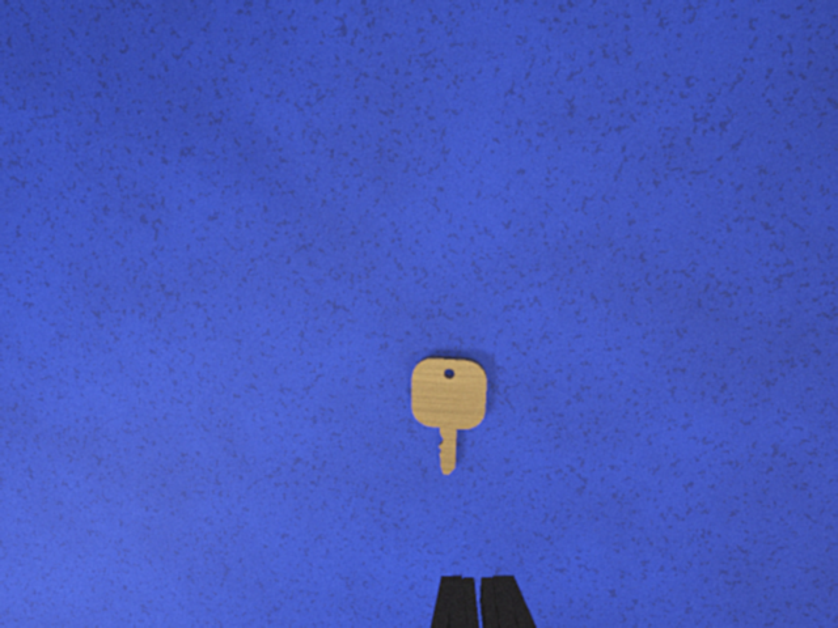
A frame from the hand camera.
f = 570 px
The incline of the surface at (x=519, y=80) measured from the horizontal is 0 degrees.
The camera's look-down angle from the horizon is 73 degrees.
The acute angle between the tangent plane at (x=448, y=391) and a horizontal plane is 0 degrees.
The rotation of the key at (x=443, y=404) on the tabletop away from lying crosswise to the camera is 89 degrees.
